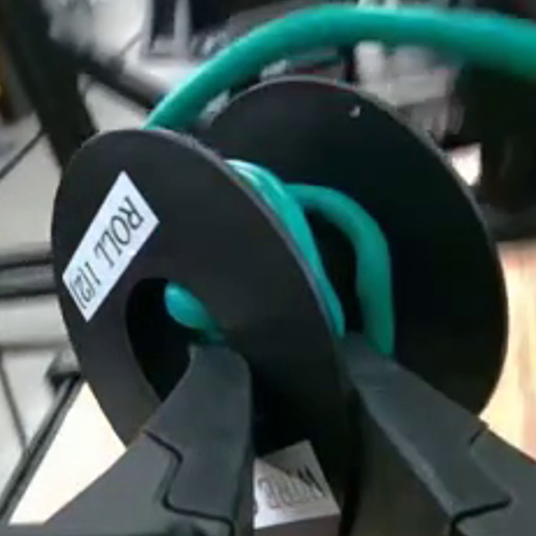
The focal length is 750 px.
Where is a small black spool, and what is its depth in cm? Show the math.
Position in the image: (300, 124)
Edges: (264, 81), (504, 353)
Size in pixels = √((504 - 264)² + (353 - 81)²) = 363 px
Real size ≈ 5.4 cm
Distance from the camera = focal length × real size / size in pixels = 750 × 5.4 / 363 = 11.2 cm
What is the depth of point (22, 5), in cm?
54.9
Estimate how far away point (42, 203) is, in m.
3.065
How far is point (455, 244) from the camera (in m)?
0.105
